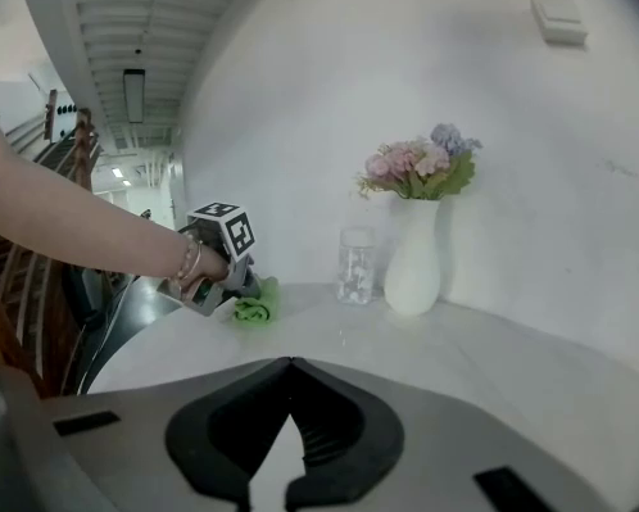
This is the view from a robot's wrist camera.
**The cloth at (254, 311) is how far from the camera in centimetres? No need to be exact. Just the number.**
31

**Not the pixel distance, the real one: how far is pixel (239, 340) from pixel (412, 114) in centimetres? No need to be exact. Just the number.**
56

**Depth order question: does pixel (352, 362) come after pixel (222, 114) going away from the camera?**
no

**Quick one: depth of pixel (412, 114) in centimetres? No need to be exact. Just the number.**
36

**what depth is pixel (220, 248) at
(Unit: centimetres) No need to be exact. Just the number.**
25

